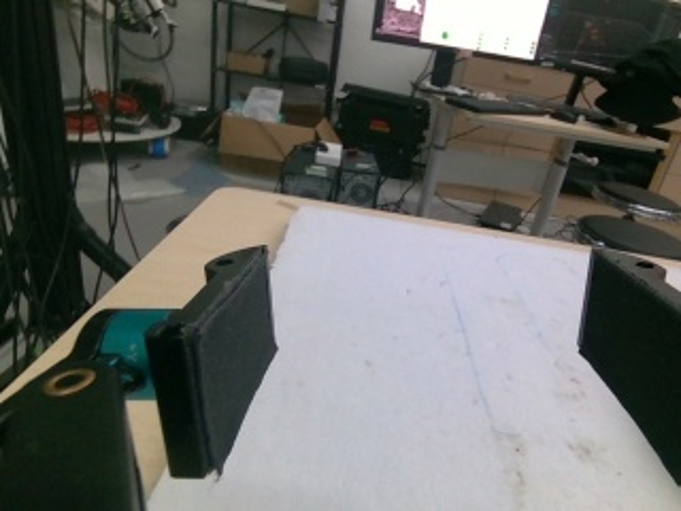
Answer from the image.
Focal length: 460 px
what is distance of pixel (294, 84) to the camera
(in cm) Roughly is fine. Approximately 283 centimeters.
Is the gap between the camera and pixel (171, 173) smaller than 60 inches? No.
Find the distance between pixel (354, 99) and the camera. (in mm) Approximately 2571 millimeters.
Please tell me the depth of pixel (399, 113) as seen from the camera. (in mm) Approximately 2558 millimeters.
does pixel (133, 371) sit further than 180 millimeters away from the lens No.
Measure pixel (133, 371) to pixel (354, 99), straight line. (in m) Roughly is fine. Approximately 2.65 meters.
